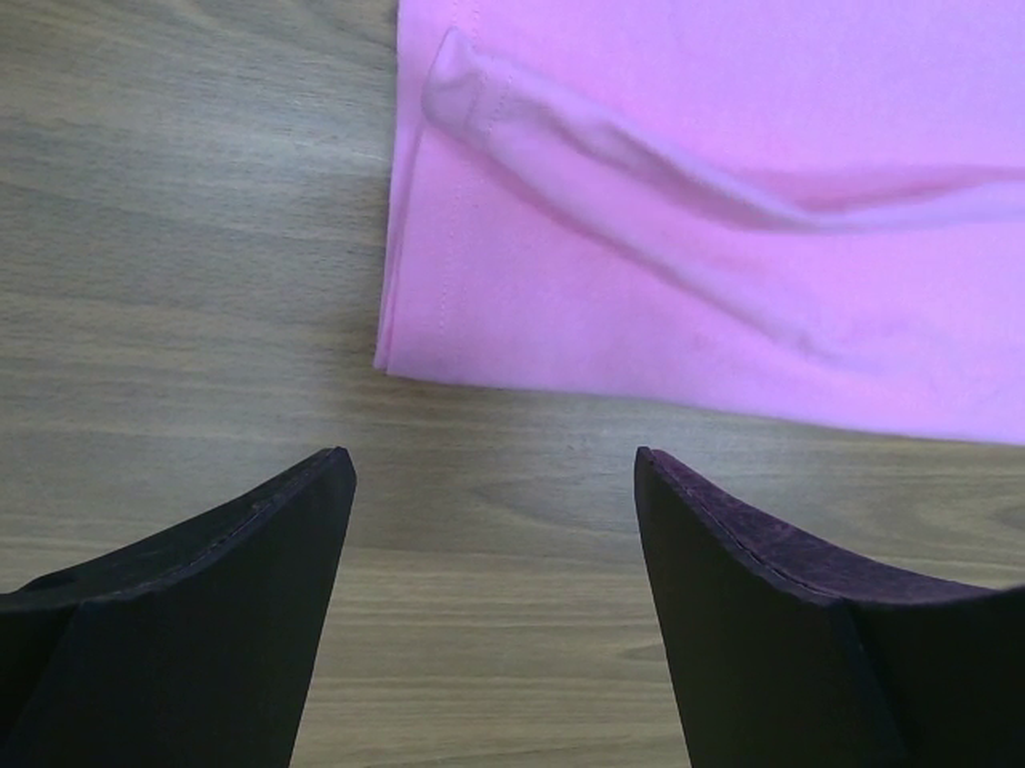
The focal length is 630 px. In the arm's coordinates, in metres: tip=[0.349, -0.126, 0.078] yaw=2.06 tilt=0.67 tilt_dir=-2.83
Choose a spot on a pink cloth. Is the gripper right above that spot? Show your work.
Pink cloth: at (748, 207)
Spot straight below the gripper: (472, 397)
Gap right in the picture ≈ 0.091 m
Gap up in the picture ≈ 0.063 m
Picture right, in the arm's axes = (cos(yaw), sin(yaw)) = (cos(2.06), sin(2.06)) = (-0.470, 0.883)
Picture up, in the arm's axes = (-sin(yaw), cos(yaw)) = (-0.883, -0.470)
Move = gap right · picture right + gap up · picture up = 0.091 · (-0.470, 0.883) + 0.063 · (-0.883, -0.470) = (-0.098, 0.051) m
Target = tip + move = (0.349, -0.126) + (-0.098, 0.051) = (0.251, -0.075) m
Length of the move = √((-0.098)² + 0.051²) = 0.110 m
Lined up (within 0.02 m)? 0.110 ≥ 0.02, so no
